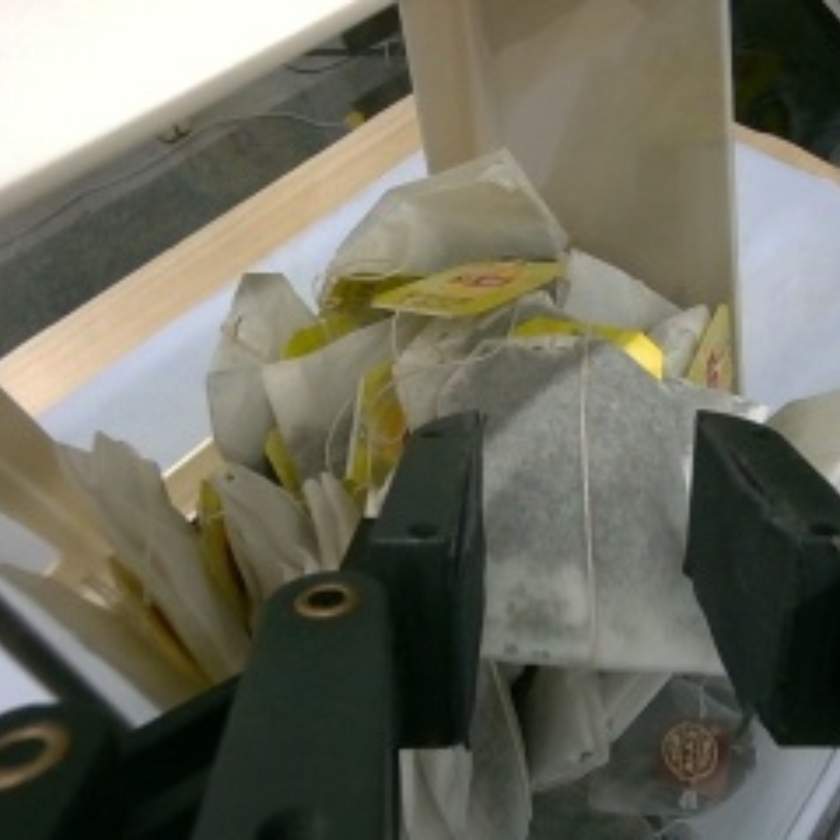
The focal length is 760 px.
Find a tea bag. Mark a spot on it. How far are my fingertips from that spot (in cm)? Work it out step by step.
Where the fingertips would meet: at (593, 470), depth ≈ 11.4 cm
Tea bag: at (267, 316), depth ≈ 14.6 cm
Ahead = object depth - fingertip depth = 14.6 - 11.4 = 3.2 cm
Right of the fingertips ≈ -6.0 cm
Down from the fingertips ≈ -2.7 cm
Distance = √(ahead² + right² + down²) = √(3.2² + (-6.0)² + (-2.7)²) = 7.3 cm
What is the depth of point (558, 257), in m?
0.151
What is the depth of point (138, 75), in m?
0.071
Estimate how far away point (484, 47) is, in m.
0.158
